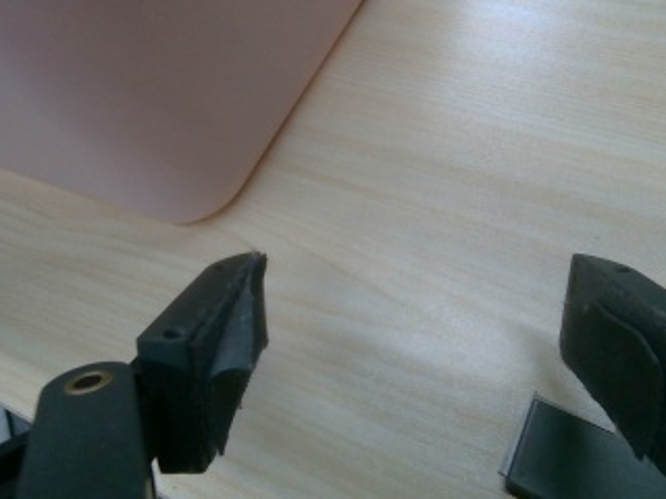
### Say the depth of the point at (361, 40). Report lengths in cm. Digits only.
19.8

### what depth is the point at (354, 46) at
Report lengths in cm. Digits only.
19.6

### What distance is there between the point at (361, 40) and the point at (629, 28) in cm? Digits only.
11.2

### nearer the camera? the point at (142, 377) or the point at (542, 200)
point at (142, 377)

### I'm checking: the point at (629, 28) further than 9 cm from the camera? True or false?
True.

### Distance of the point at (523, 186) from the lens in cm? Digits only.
15.2

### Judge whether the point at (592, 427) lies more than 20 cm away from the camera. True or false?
False.

